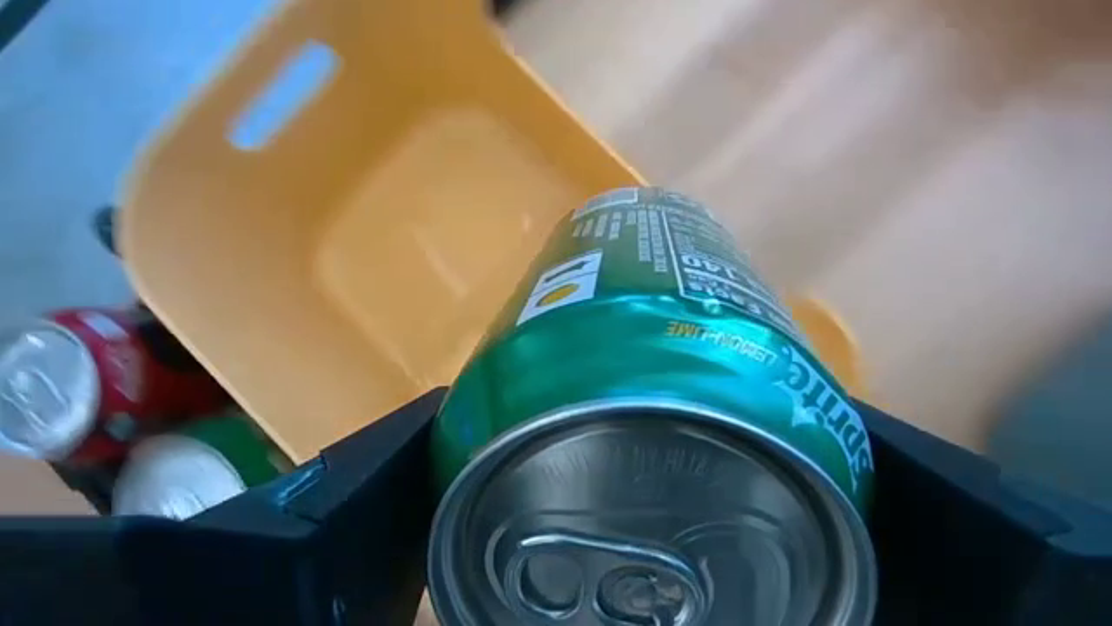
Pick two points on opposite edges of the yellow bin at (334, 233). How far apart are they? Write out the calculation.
Real span ≈ 18.7 cm
Edge pixels: (195, 352), (513, 57)
Span in pixels = √((513 − 195)² + (352 − 57)²) = 434 px
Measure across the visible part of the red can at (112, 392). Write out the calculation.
Real span ≈ 6.2 cm
Edge pixels: (110, 311), (114, 458)
Span in pixels = √((114 − 110)² + (458 − 311)²) = 147 px
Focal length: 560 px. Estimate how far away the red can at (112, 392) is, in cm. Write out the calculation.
Distance = focal length × real span ÷ span in pixels = 560 × 6.2 ÷ 147 = 23.6 cm
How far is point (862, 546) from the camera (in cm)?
6.4
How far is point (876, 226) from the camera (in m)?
0.319
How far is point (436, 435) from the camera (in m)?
0.083
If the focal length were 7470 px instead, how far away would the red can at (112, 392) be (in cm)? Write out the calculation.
Distance = focal length × real span ÷ span in pixels = 7470 × 6.2 ÷ 147 = 315.1 cm
